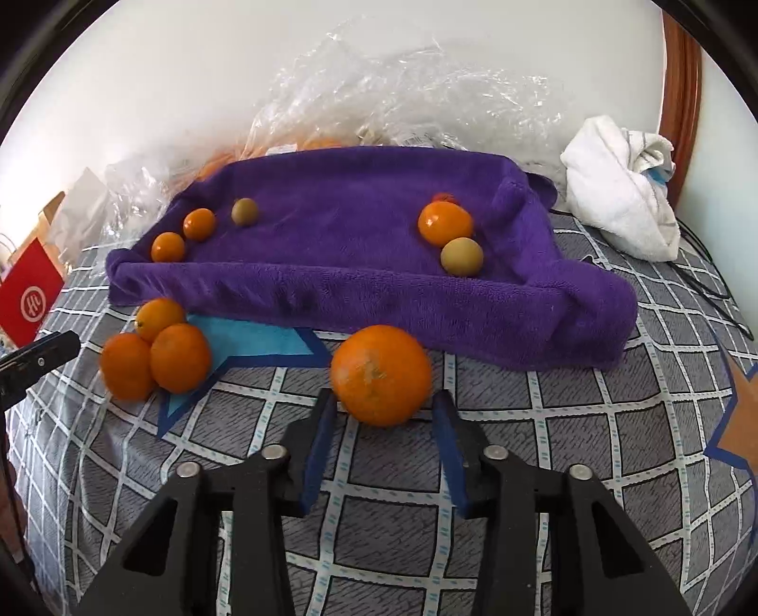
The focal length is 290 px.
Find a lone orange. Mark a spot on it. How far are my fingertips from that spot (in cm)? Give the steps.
Where the fingertips would meet: at (386, 403), depth ~ 12.9 cm
Lone orange: at (382, 375), depth ~ 10.2 cm
Ahead = object depth - fingertip depth = 10.2 - 12.9 = -2.7 cm
Right of the fingertips ~ -0.2 cm
Down from the fingertips ~ -1.8 cm
Total distance = sqrt(ahead**2 + right**2 + down**2) = sqrt((-2.7)**2 + (-0.2)**2 + (-1.8)**2) = 3.3 cm
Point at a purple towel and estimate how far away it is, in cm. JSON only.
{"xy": [332, 285], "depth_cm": 13.6}
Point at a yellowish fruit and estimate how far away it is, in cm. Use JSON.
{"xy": [461, 256], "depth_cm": 16.3}
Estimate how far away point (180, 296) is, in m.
0.16
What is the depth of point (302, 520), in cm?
9.5
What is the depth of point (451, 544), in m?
0.09
